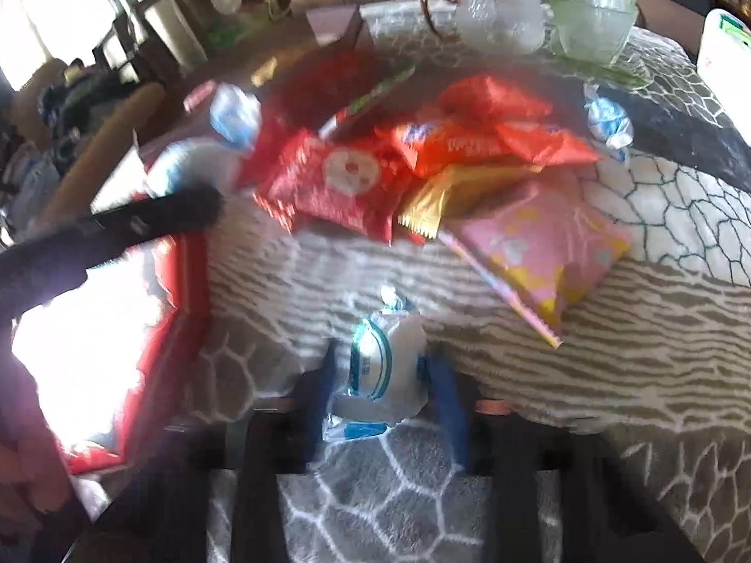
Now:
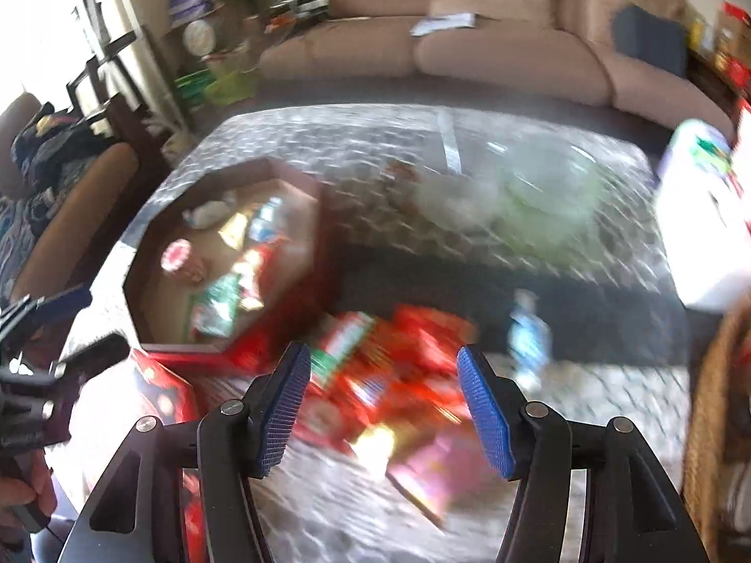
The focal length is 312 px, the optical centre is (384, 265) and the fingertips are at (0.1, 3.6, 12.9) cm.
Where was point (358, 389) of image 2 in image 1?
[407, 134]
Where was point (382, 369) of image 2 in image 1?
[438, 116]
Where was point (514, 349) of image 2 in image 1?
[593, 125]
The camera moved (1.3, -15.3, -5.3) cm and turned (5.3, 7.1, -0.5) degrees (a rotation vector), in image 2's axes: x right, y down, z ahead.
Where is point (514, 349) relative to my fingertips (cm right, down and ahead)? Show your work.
In image 1: (593, 125)
Lens distortion: too large to triangulate
Depth by eye ~ 24.7 cm
Right of the camera ~ 11.3 cm
Down from the camera ~ 7.2 cm
From the fingertips = (right, down, depth) - fingertips = (11.3, 7.2, 24.7) - (0.1, 3.6, 12.9) = (11.2, 3.6, 11.8) cm
Is that point where the fingertips would close? no
